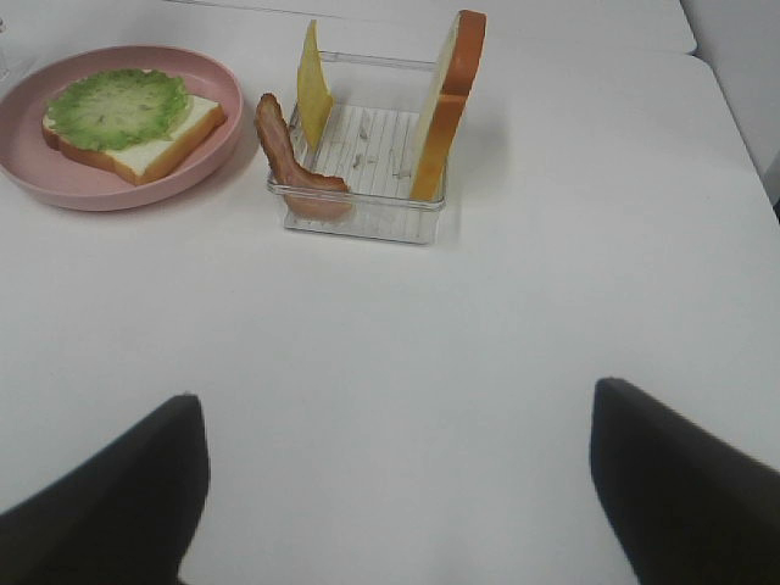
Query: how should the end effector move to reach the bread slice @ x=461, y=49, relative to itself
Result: That's 2.2 in to the right, 2.5 in up and 13.4 in forward.
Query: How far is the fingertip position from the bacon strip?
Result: Close to 14.0 in.
